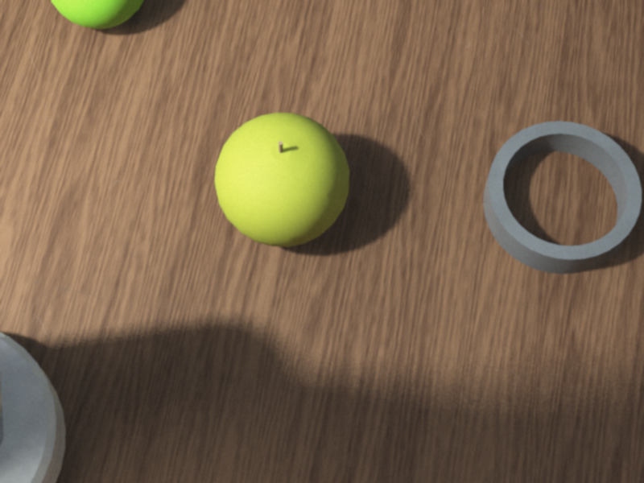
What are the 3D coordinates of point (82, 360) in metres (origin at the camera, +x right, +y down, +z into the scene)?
(-0.142, 0.071, 0.693)

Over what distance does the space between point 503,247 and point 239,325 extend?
17.0cm

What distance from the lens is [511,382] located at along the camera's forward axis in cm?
69.0

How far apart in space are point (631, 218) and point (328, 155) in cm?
19.0

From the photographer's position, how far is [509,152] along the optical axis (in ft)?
2.368

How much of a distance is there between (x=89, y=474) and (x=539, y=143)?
0.341m

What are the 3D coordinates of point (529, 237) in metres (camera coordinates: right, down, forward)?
(0.125, -0.002, 0.700)

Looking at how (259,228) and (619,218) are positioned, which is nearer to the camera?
(259,228)

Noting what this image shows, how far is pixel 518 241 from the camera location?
0.699 metres

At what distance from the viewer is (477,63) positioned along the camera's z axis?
774 millimetres

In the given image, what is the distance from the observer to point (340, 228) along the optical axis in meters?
0.727

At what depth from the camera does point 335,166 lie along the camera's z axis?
67.5 centimetres

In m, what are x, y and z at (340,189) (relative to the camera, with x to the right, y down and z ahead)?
(0.011, -0.030, 0.680)

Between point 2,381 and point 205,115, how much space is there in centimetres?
21.8

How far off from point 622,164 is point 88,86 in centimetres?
34.6

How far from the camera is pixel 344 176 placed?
0.682 meters

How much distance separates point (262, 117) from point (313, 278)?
0.104 m

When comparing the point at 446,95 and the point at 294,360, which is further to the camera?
the point at 446,95

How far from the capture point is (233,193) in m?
0.671

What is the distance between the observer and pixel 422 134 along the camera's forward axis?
0.753m

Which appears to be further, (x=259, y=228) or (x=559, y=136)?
(x=559, y=136)
